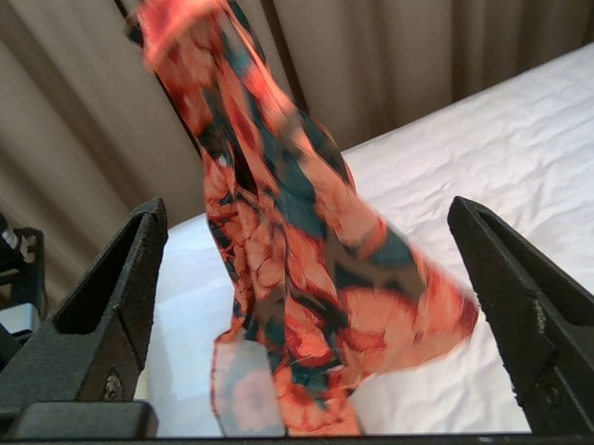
Input: Which is nearest the camera out of point (141, 118) and point (436, 144)?
Output: point (436, 144)
Input: Can you tell how far point (566, 164) is from the camera (feet)? Number only.
Output: 2.9
Input: What's the spatial distance between point (579, 260) and point (318, 69) (feet)? Number only.
Output: 3.2
Input: Give me the depth of point (327, 44). In feet, please. Number only.
Output: 4.3
Input: Which is farther out, point (579, 260) or point (461, 71)?
Output: point (461, 71)
Input: What's the range from the camera to point (318, 69) (feet)? Number only.
Output: 4.4
